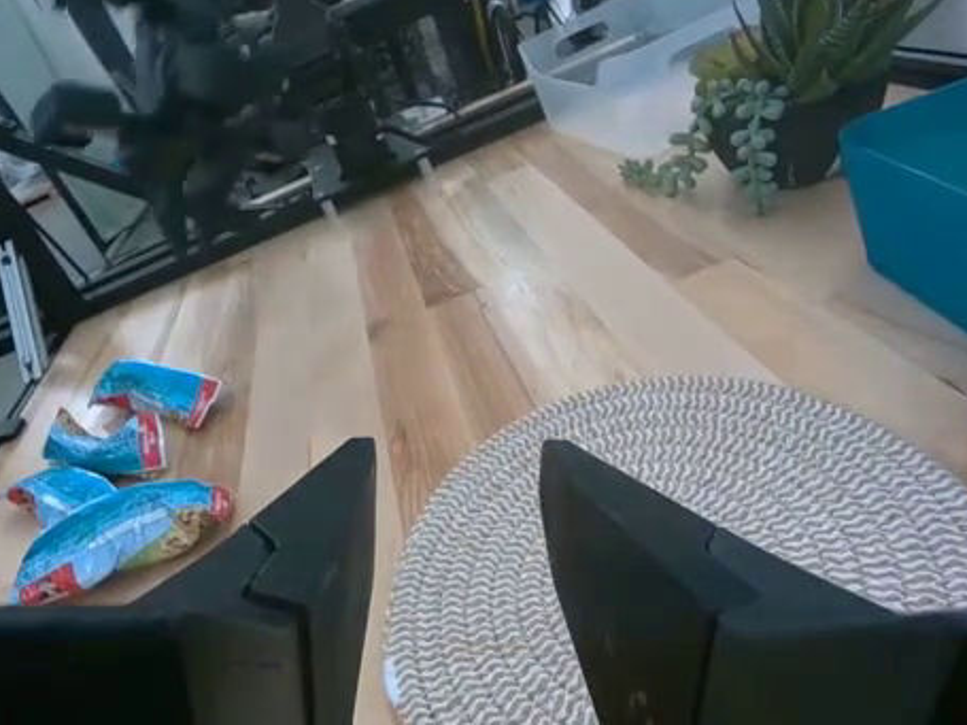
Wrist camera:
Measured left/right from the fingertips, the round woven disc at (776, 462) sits 127 mm to the right.
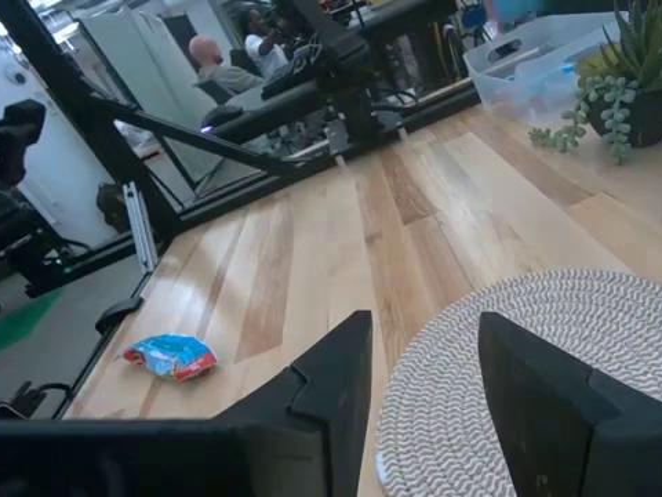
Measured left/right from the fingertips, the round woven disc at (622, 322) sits 123 mm to the right.
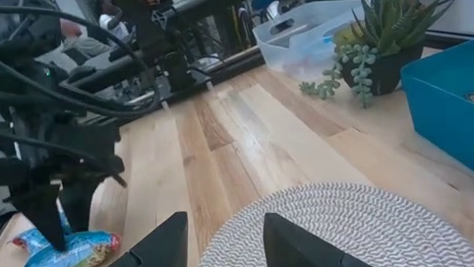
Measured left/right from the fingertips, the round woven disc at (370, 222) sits 125 mm to the right.
